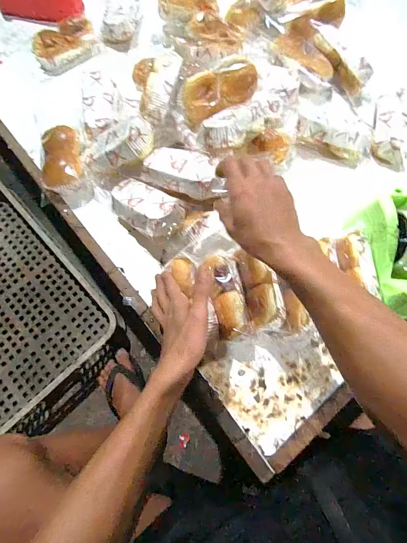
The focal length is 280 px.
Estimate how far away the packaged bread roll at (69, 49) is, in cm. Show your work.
Endpoints: (35, 58), (95, 34)
Real span ≈ 13.9 cm
Span in the image = sqrt((95 - 35)^2 + (58 - 34)^2) = 65 px
Depth = focal length * real span / span in the image = 280 * 13.9 / 65 = 59.9 cm
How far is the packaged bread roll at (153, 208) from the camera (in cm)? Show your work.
Endpoints: (110, 193), (180, 226)
Real span ≈ 12.7 cm
Span in the image = sqrt((180 - 110)^2 + (226 - 193)^2) = 77 px
Depth = focal length * real span / span in the image = 280 * 12.7 / 77 = 46.2 cm
